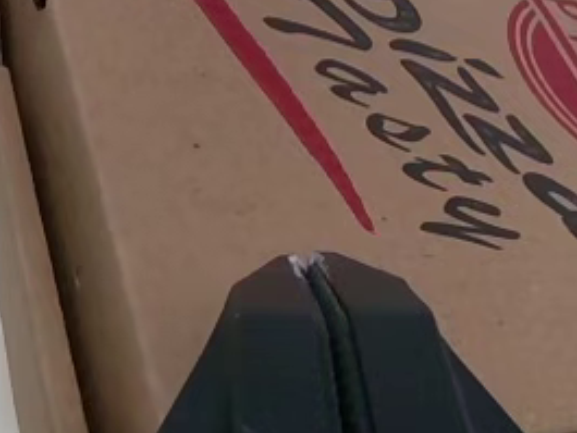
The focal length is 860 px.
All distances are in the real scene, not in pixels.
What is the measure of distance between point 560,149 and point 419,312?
0.094 metres

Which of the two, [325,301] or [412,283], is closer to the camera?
[325,301]

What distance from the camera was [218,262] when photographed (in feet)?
0.346

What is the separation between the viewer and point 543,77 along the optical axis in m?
0.177

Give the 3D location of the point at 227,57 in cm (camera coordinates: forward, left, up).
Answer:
(13.8, 1.0, 2.6)

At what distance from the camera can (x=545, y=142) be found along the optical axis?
0.161 m

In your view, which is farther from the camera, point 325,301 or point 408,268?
point 408,268

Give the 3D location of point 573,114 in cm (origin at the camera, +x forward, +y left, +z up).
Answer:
(17.2, -5.7, 2.0)

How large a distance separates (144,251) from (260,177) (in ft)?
0.083

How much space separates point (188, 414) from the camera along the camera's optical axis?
7.2cm

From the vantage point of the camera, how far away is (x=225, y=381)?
7.3cm

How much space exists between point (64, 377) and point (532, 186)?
0.087 meters

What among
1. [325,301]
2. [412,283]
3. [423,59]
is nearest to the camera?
[325,301]

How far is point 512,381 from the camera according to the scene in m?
0.117

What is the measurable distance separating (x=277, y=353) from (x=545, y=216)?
85 millimetres

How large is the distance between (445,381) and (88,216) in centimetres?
5.5

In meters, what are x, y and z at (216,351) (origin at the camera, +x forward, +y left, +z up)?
(0.079, 0.007, -0.013)

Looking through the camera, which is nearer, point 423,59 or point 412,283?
point 412,283

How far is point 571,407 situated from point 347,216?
0.040 m

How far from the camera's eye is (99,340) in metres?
0.100

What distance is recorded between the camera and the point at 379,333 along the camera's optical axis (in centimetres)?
7.5

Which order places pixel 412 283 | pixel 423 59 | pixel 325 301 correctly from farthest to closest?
pixel 423 59 > pixel 412 283 > pixel 325 301

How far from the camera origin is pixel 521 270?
5.24 inches
